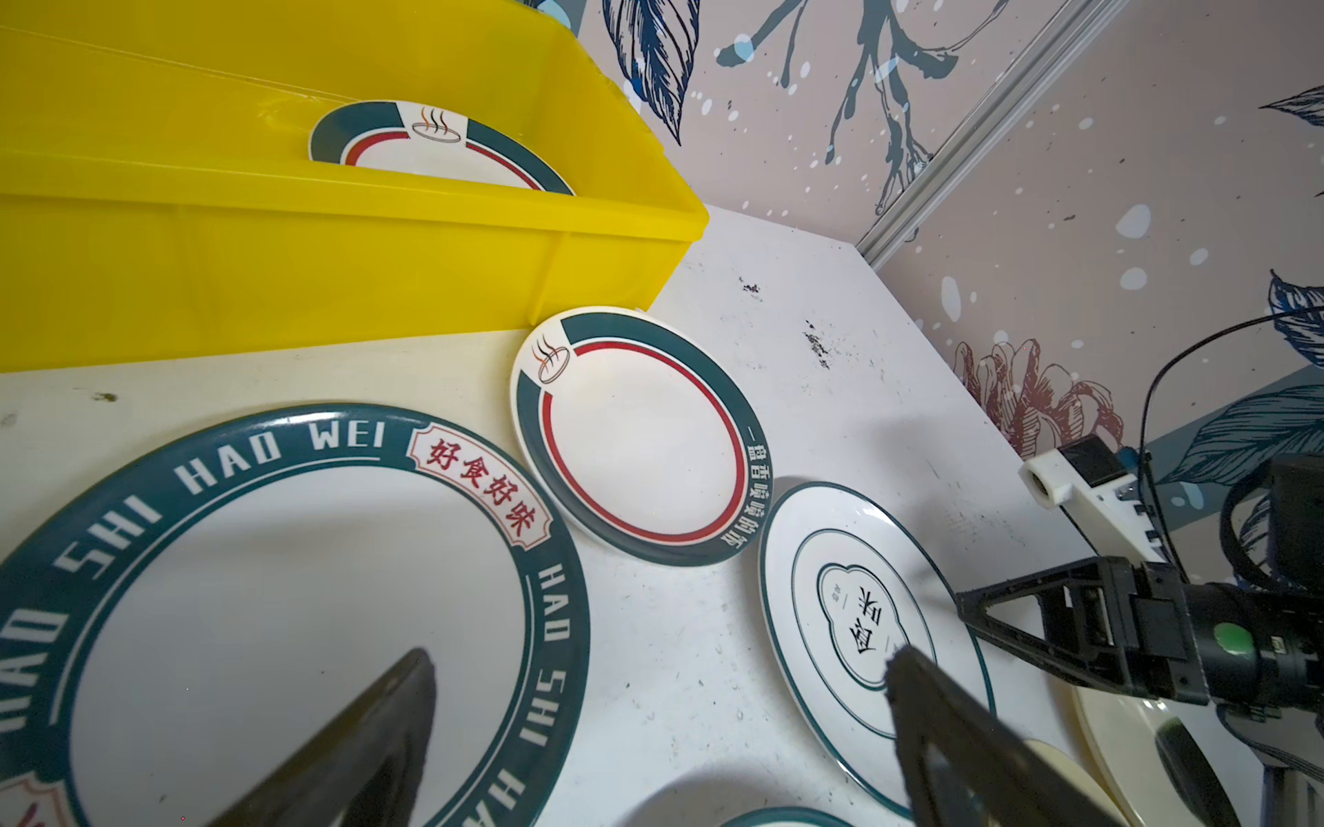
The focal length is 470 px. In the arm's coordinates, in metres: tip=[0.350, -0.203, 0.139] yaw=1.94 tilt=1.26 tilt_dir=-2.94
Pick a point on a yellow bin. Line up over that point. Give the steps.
Yellow bin: at (186, 242)
Going straight down, the gripper lands at: (508, 764)
Offset right in the image ≈ -0.156 m
Offset up in the image ≈ 0.127 m
Image right, in the arm's axes = (cos(yaw), sin(yaw)) = (cos(1.94), sin(1.94)) = (-0.361, 0.933)
Image up, in the arm's axes = (-sin(yaw), cos(yaw)) = (-0.933, -0.361)
Move = offset right × image right + offset up × image up = -0.156 × (-0.361, 0.933) + 0.127 × (-0.933, -0.361) = (-0.062, -0.191) m
Target = tip + move = (0.350, -0.203) + (-0.062, -0.191) = (0.288, -0.394) m
Length of the move = √((-0.062)² + (-0.191)²) = 0.201 m
Already lined up (within 0.02 m)? 0.201 ≥ 0.02, so no
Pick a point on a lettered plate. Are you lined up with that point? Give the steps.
Lettered plate: at (397, 136)
Going straight down, the gripper lands at: (508, 764)
Offset right in the image ≈ -0.153 m
Offset up in the image ≈ 0.331 m
Image right, in the arm's axes = (cos(yaw), sin(yaw)) = (cos(1.94), sin(1.94)) = (-0.361, 0.933)
Image up, in the arm's axes = (-sin(yaw), cos(yaw)) = (-0.933, -0.361)
Move = offset right × image right + offset up × image up = -0.153 × (-0.361, 0.933) + 0.331 × (-0.933, -0.361) = (-0.254, -0.262) m
Target = tip + move = (0.350, -0.203) + (-0.254, -0.262) = (0.096, -0.465) m
Length of the move = √((-0.254)² + (-0.262)²) = 0.365 m
Lined up (within 0.02 m)? 0.365 ≥ 0.02, so no
